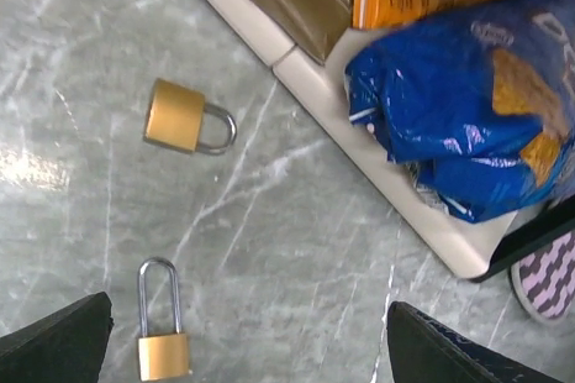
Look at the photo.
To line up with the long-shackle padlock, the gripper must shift left.
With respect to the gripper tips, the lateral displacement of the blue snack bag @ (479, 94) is 12.2cm right.
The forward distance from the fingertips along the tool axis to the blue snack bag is 15.8cm.
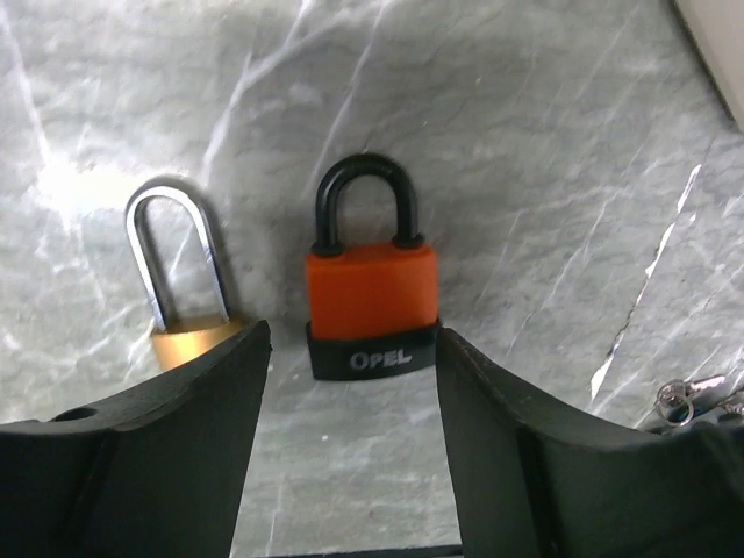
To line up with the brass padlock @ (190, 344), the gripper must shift left.
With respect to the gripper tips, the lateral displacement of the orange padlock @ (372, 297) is 0.6cm right.
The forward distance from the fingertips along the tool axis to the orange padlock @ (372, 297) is 0.7cm.
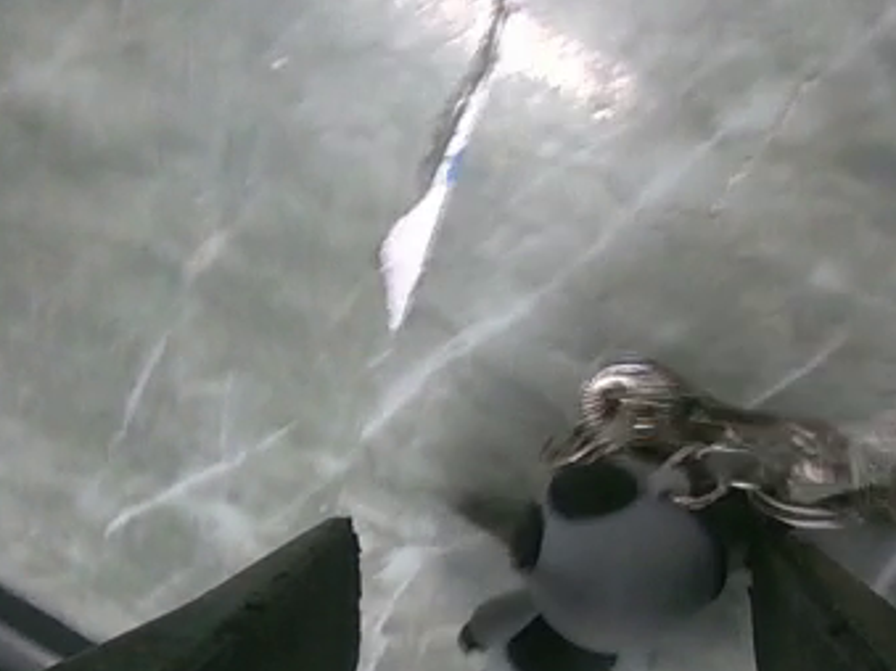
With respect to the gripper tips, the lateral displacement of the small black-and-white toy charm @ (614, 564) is 0.8cm right.
